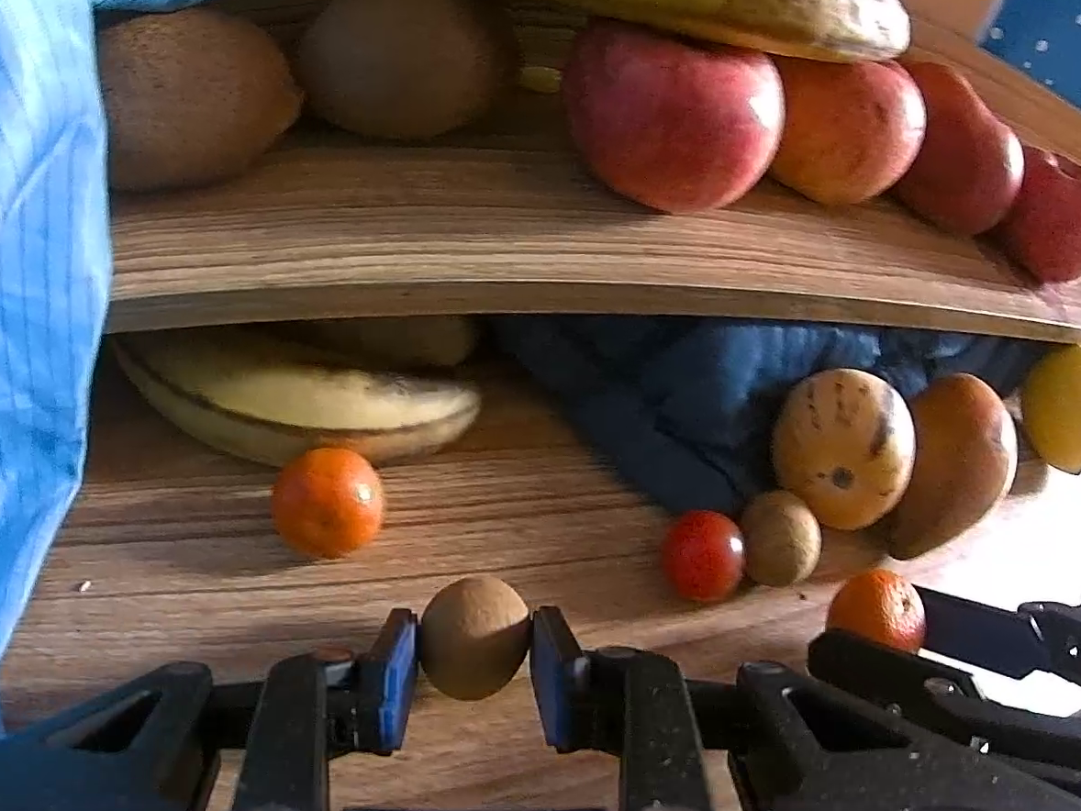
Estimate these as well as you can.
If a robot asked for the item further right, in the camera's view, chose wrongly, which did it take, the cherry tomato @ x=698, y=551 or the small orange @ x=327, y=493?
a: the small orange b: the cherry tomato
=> a
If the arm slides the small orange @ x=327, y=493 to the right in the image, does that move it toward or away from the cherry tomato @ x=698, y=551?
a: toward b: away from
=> a
